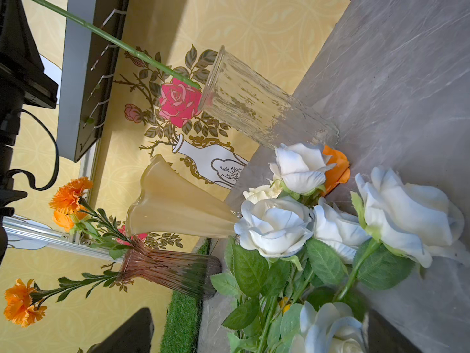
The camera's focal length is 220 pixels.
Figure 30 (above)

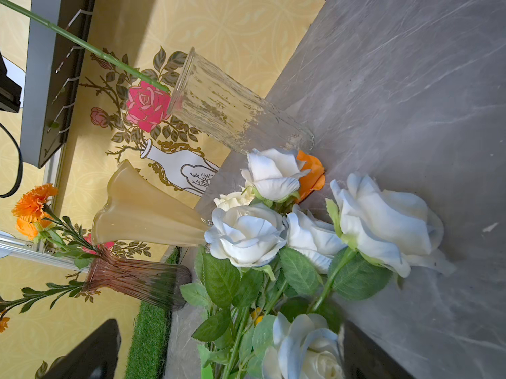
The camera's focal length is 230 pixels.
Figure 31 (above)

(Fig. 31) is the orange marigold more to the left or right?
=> left
